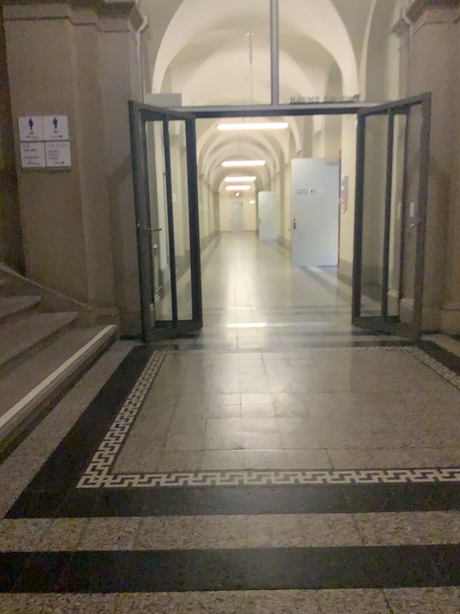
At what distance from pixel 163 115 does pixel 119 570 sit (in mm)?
3807

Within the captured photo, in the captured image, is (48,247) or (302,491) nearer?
(302,491)

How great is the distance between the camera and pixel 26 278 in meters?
4.64

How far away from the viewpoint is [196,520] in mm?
1896

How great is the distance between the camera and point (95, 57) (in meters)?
4.52

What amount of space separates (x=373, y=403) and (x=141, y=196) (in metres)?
2.63

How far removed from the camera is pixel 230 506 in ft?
6.51

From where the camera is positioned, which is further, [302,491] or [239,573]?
[302,491]

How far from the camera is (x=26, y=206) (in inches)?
179

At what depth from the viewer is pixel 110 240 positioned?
478 cm

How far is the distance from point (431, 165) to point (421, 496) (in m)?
3.59

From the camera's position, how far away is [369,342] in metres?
4.44

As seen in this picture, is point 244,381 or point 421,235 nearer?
point 244,381

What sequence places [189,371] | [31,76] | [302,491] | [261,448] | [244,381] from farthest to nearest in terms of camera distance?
[31,76] → [189,371] → [244,381] → [261,448] → [302,491]

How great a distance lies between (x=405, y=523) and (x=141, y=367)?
242 cm

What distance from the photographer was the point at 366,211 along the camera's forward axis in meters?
4.99

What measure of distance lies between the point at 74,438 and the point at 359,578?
1.60 metres

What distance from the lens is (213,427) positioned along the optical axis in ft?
9.05

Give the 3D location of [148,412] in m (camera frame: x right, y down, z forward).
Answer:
(-0.47, 0.66, 2.98)

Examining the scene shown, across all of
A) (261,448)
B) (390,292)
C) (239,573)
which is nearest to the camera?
(239,573)

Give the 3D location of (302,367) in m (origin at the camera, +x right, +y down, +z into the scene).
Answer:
(0.54, 0.50, 3.79)

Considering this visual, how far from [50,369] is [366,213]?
330 cm

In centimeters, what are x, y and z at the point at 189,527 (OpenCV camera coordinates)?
(-14, 83, 185)
